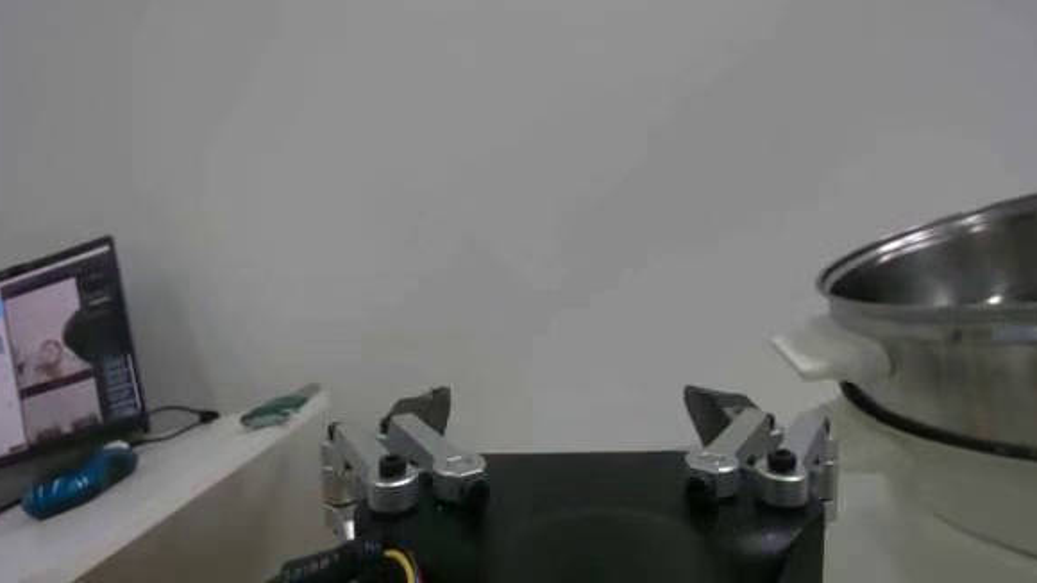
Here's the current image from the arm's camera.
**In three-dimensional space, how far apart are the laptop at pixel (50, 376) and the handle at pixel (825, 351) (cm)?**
approx. 87.6 centimetres

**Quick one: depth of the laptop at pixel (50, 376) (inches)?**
approx. 28.7 inches

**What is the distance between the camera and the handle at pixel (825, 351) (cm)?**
approx. 34.2 centimetres

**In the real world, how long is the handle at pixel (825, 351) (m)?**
approx. 0.067 metres

